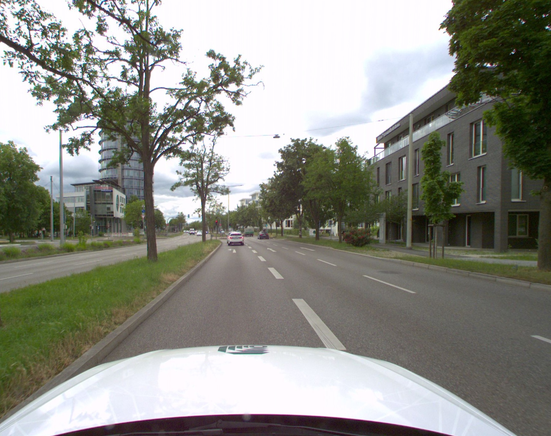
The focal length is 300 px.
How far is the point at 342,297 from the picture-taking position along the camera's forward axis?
7.07 meters

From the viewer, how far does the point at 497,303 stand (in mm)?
6633

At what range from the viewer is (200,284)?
8505 millimetres

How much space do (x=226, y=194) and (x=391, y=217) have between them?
16849 millimetres

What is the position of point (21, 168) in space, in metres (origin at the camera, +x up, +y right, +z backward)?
(6.99, -36.09, -38.85)

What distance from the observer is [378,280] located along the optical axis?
9.54 meters

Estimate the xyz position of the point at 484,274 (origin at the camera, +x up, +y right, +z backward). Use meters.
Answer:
(-1.71, 6.16, -9.86)

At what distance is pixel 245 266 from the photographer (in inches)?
524

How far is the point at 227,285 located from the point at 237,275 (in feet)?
7.10

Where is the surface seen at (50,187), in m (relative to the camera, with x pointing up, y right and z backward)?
(5.33, -40.19, -49.26)

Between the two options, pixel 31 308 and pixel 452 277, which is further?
pixel 452 277

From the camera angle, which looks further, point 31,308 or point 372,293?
point 372,293

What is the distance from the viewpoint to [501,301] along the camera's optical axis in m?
6.88

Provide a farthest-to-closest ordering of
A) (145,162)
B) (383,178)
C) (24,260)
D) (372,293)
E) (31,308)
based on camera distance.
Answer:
(383,178) > (24,260) > (145,162) > (372,293) > (31,308)

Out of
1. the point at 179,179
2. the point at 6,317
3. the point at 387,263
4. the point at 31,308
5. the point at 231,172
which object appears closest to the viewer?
the point at 6,317

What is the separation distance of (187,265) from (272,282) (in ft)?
14.9

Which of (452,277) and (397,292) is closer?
(397,292)

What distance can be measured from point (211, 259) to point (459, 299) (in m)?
12.2

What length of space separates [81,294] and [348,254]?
51.9 ft

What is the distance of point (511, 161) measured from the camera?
34.6ft

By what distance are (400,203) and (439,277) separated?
22.2 metres

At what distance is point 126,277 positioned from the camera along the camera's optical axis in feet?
27.0

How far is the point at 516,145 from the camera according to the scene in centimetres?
1067
